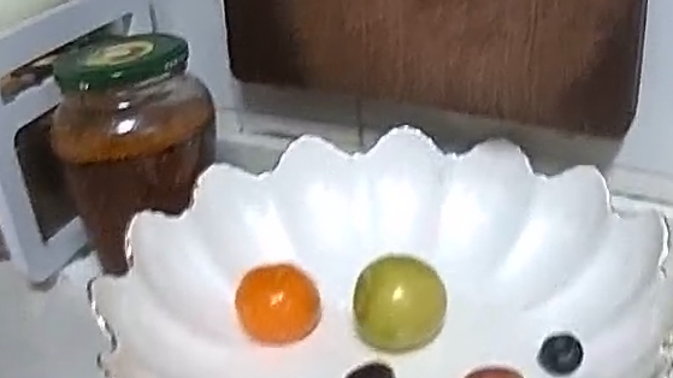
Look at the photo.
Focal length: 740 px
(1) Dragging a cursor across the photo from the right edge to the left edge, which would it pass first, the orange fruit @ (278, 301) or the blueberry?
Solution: the blueberry
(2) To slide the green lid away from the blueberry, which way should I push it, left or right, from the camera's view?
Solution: left
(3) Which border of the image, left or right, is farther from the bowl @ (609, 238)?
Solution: left
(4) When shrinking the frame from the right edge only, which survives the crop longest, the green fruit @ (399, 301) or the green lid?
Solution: the green lid
